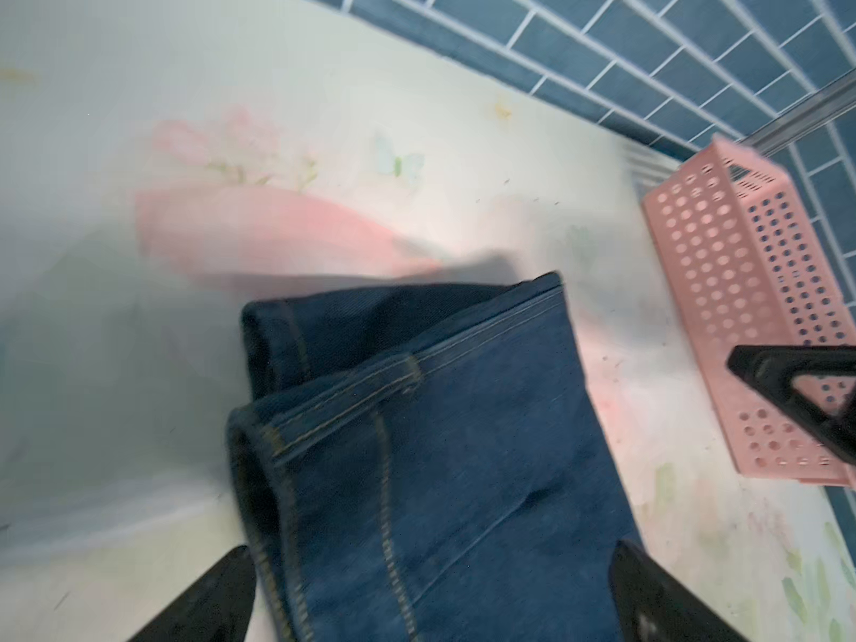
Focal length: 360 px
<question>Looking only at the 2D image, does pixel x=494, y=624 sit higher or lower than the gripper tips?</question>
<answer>lower</answer>
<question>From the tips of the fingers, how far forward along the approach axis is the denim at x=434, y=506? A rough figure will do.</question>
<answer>0.05 meters</answer>
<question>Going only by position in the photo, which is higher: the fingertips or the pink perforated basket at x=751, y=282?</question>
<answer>the pink perforated basket at x=751, y=282</answer>
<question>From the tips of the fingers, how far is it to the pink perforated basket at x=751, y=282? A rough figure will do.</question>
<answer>0.42 meters</answer>
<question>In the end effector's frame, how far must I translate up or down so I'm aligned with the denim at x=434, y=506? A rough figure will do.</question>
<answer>down by 0.04 meters</answer>
